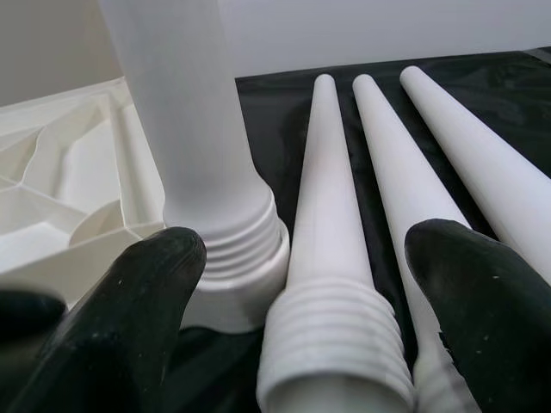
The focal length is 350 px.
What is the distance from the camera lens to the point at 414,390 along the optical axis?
100mm

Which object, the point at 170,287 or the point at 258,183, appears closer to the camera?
the point at 170,287

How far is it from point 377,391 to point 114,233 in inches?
5.58

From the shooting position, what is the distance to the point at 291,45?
0.523m

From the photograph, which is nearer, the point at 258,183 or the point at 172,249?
the point at 172,249

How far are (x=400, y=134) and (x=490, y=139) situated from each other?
56 millimetres

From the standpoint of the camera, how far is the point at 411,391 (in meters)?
0.096

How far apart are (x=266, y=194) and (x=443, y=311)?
0.270 feet

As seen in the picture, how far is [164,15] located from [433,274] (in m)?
0.098

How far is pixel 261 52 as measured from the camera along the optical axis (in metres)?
0.535

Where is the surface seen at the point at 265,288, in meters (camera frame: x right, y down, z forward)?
(-0.004, 0.035, 0.142)

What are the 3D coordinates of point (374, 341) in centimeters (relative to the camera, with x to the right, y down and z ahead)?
(3.0, 4.2, 10.4)

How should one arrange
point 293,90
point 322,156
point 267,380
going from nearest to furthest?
1. point 267,380
2. point 322,156
3. point 293,90

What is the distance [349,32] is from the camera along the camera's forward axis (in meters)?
0.501

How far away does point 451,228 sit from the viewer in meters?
0.091

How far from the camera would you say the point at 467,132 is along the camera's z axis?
0.235 m

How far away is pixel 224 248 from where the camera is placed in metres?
0.132

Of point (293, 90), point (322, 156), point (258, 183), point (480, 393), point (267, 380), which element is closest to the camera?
point (480, 393)

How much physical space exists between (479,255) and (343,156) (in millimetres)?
163

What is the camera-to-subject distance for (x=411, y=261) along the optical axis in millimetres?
99

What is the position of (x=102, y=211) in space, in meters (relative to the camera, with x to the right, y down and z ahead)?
(-0.119, 0.006, 0.237)

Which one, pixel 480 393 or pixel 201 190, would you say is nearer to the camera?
pixel 480 393

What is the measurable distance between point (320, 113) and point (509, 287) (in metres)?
0.254
